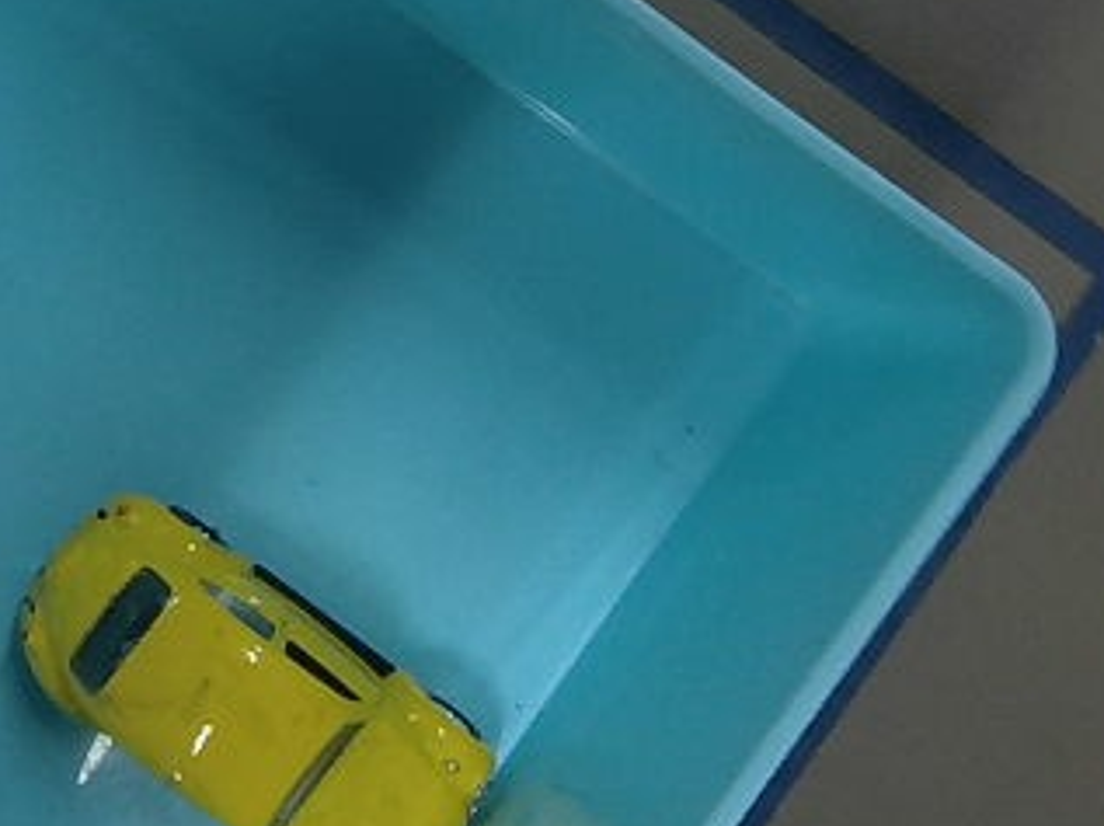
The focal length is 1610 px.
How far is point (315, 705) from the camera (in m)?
0.33
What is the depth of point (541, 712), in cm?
36.5
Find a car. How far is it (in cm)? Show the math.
Location: (165, 639)
Endpoints: (184, 793), (320, 611)
Size in the image = sqrt((320 - 184)^2 + (793 - 611)^2) = 227 px
Actual size ≈ 4.7 cm
Distance = focal length * actual size / size in the image = 1610 * 4.7 / 227 = 33.3 cm
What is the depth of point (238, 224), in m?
0.36
